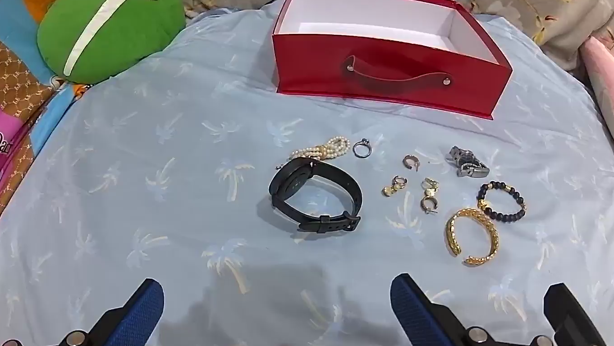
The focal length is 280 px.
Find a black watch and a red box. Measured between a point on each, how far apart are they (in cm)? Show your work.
Black watch: at (298, 171), depth ~ 24.1 cm
Red box: at (341, 39), depth ~ 28.0 cm
Difference across the image ~ 17.1 cm
Depth difference = 28.0 - 24.1 = 3.9 cm
Distance = sqrt(difference across the image**2 + depth difference**2) = sqrt(17.1**2 + 3.9**2) = 17.5 cm
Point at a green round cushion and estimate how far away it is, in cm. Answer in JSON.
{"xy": [120, 16], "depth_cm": 44.8}
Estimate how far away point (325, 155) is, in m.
0.286
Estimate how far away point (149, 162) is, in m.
0.321
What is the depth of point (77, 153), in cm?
35.5
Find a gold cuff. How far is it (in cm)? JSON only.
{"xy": [473, 261], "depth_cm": 20.2}
